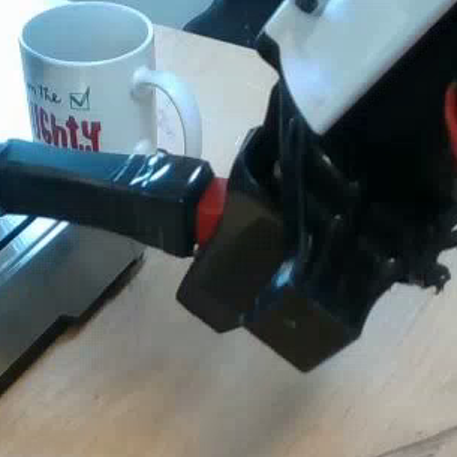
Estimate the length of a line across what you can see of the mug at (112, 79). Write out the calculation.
Real span ≈ 9.6 cm
Endpoints: (24, 79), (182, 79)
Span in the image = 182 - 24 = 158 px
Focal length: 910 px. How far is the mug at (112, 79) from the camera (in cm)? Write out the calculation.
Depth = focal length * real span / span in the image = 910 * 9.6 / 158 = 55.3 cm
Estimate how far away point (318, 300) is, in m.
0.195
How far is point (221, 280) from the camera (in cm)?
28.1
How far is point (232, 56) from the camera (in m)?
0.719
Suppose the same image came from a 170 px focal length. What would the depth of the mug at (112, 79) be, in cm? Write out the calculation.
Depth = focal length * real span / span in the image = 170 * 9.6 / 158 = 10.3 cm
